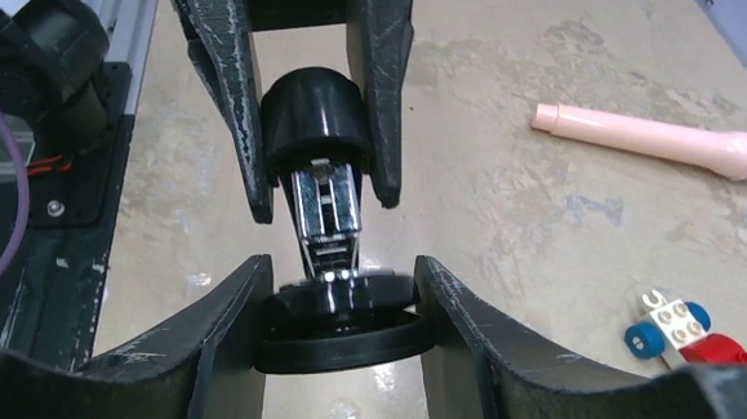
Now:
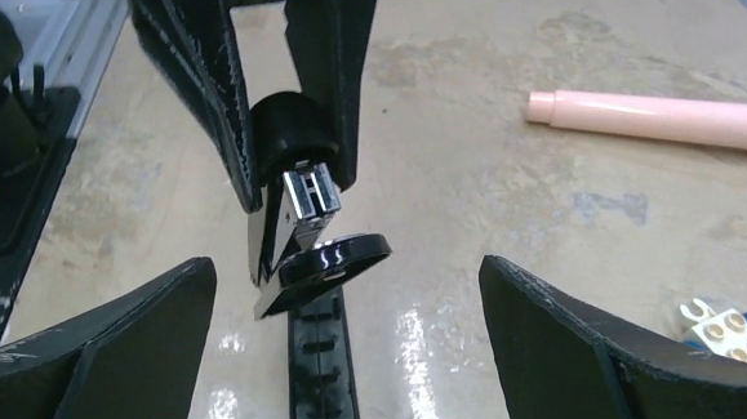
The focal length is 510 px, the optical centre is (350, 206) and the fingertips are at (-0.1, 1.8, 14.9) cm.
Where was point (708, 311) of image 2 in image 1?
[662, 300]
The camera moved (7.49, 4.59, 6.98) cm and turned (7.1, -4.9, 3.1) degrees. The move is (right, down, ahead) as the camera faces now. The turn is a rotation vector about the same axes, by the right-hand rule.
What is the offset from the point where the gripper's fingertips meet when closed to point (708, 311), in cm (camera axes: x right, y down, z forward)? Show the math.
In image 1: (662, 300)
Lens distortion: small
Corrected for the turn = (662, 300) rotated by (-7.1, 4.9, -3.1) degrees = (743, 355)
Shift in y = 355 - 311 = 44 px
Pixels from centre = 355 - 206 = 149 px
Depth = (focal length * move down - pixels from centre * move ahead) / shift = (510 * 4.59 - 149 * 6.98) / 44 = (2340.9 - 1040.02) / 44 = 1300.88 / 44 = 29.6 cm
Right of the camera ~ 21.2 cm
Down from the camera ~ 6.2 cm
Offset = (right, down, depth) - fingertips = (21.2, 6.2, 29.6) - (-0.1, 1.8, 14.9) = (21.3, 4.4, 14.7) cm
Would the fingertips close on that exact spot? no
